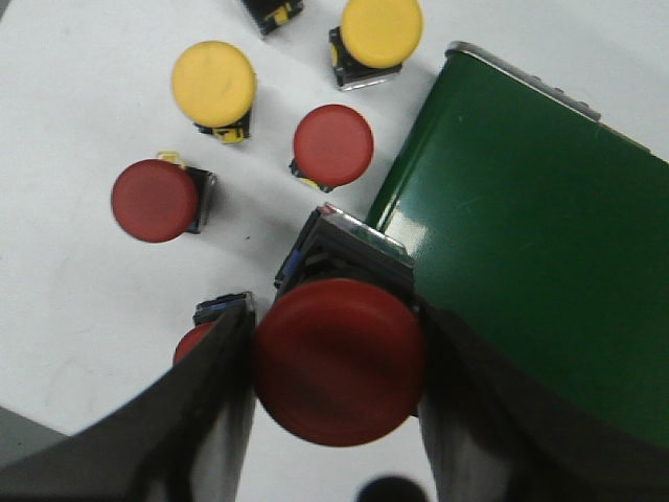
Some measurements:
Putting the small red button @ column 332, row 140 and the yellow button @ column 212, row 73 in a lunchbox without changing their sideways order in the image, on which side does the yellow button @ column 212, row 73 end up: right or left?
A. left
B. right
A. left
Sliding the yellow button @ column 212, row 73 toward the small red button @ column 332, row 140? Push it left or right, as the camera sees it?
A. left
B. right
B. right
